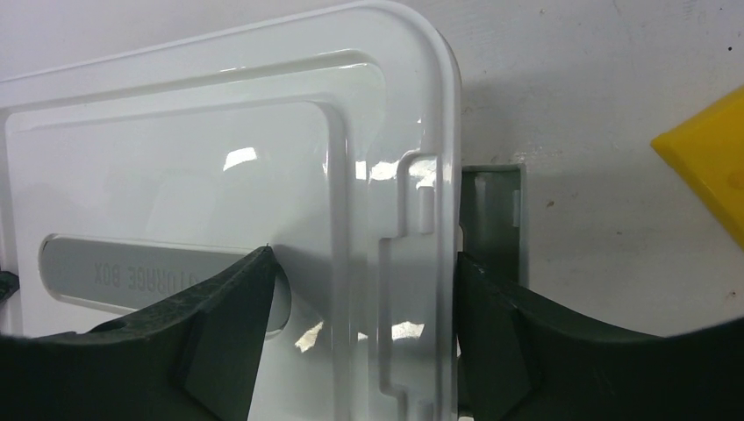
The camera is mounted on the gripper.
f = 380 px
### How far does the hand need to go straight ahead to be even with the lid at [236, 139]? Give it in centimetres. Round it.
The lid at [236, 139]: 3 centimetres.

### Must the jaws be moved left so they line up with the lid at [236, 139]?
yes

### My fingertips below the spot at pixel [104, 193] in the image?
Yes.

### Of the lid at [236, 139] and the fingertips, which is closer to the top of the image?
The lid at [236, 139] is closer to the top edge than the fingertips.

